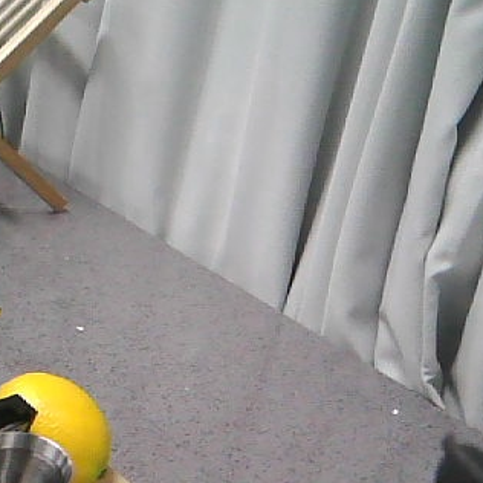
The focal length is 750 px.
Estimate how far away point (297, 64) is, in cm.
73.1
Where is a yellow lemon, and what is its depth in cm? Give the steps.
Location: (71, 419)
Edge pixels: (23, 375), (105, 470)
Apparent size = √((105 − 23)² + (470 − 375)²) = 125 px
Real size ≈ 8.0 cm
Depth = focal length × real size / apparent size = 750 × 8.0 / 125 = 48.0 cm
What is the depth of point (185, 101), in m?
0.868
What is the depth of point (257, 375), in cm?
69.6
